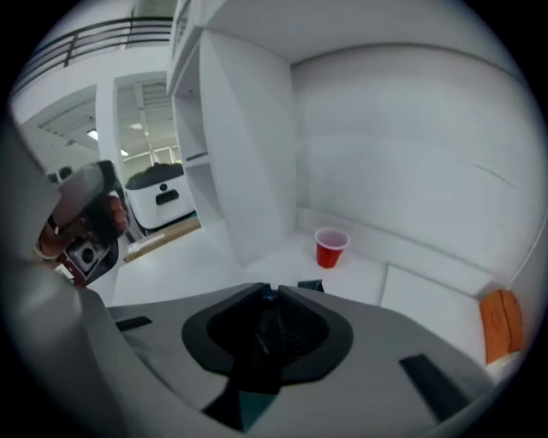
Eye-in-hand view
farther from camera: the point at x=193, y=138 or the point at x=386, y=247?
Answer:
the point at x=193, y=138
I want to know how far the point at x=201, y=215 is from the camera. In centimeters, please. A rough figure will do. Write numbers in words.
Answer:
forty-two centimetres
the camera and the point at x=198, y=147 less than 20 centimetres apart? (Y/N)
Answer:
N
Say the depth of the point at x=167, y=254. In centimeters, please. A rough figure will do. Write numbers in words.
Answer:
thirty-two centimetres
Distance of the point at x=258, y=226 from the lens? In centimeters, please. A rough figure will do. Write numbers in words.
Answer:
twenty-eight centimetres
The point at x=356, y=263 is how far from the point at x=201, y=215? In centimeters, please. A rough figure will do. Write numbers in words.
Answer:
forty-eight centimetres
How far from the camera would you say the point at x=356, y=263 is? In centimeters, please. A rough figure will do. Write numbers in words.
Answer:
twenty-six centimetres
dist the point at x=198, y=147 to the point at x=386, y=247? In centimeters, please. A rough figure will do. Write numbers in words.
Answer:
fifty-seven centimetres
